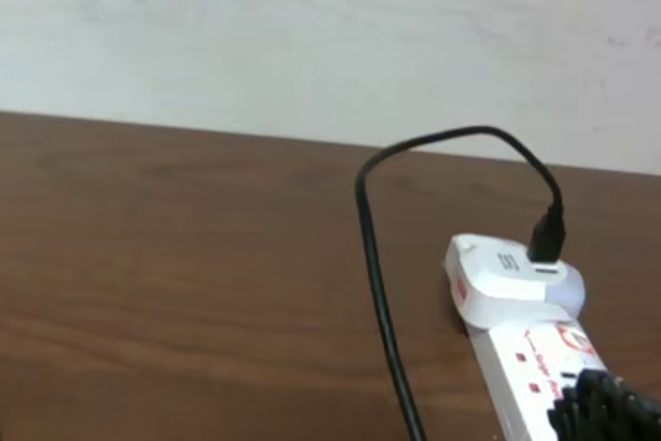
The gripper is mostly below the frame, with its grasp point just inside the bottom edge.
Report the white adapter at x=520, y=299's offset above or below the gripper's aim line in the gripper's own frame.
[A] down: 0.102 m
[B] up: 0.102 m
[A]
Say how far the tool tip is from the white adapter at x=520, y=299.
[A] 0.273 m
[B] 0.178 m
[A]
